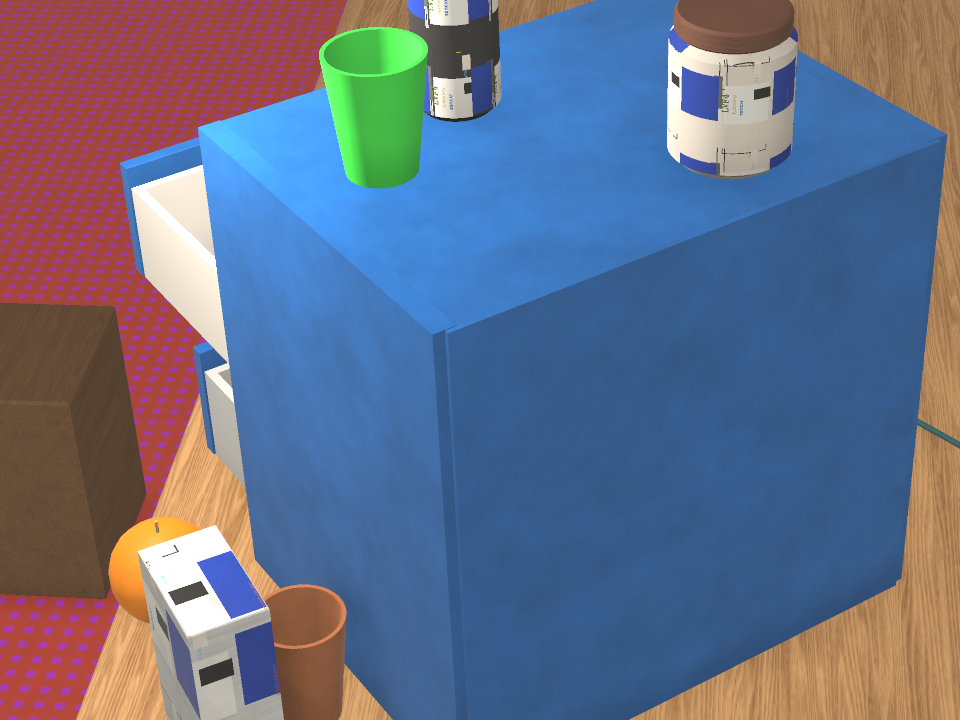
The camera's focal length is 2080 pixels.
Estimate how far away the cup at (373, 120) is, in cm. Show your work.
Physical size ≈ 10.3 cm
Edge pixels: (373, 27), (373, 187)
Size in the image = 187 - 27 = 160 px
Depth = focal length × physical size / size in the image = 2080 × 10.3 / 160 = 133.9 cm
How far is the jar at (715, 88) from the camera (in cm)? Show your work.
Physical size ≈ 7.9 cm
Edge pixels: (668, 88), (794, 90)
Size in the image = √((794 - 668)² + (90 - 88)²) = 126 px
Depth = focal length × physical size / size in the image = 2080 × 7.9 / 126 = 130.4 cm
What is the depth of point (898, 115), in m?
1.39
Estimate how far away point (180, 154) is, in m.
1.69
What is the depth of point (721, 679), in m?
1.51
